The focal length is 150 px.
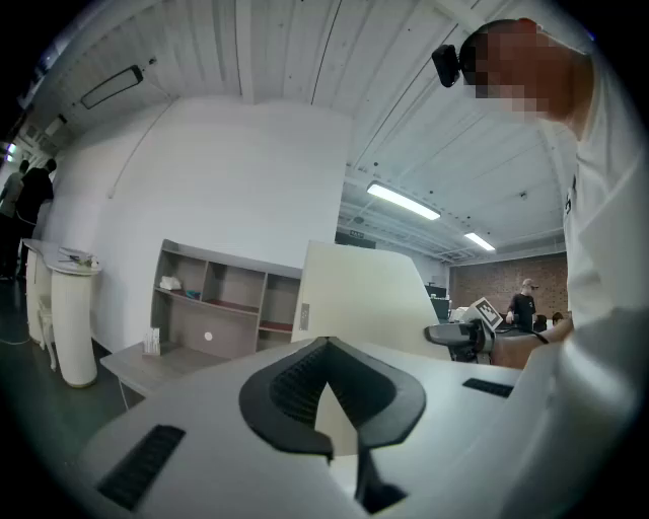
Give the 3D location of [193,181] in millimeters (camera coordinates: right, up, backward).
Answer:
(-896, 523, -787)

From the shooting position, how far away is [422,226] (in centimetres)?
306.6

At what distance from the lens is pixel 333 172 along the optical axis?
40.76 inches

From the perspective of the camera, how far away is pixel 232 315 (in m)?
0.77

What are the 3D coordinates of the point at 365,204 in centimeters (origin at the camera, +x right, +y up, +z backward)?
(77.7, 103.5, -276.8)

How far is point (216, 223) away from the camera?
0.80 m

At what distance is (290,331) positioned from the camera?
71.4 cm

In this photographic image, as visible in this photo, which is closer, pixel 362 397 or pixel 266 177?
pixel 362 397

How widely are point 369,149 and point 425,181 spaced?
98.6cm

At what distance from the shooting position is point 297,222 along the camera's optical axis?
0.92 metres

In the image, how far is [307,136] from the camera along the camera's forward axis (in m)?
1.04

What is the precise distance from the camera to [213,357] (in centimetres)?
68.6

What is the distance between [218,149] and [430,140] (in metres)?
2.05

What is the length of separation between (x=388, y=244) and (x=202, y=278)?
13.853ft

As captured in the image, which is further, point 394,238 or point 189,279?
point 394,238

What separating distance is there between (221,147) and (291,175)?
2.003 ft

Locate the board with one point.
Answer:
(366, 293)
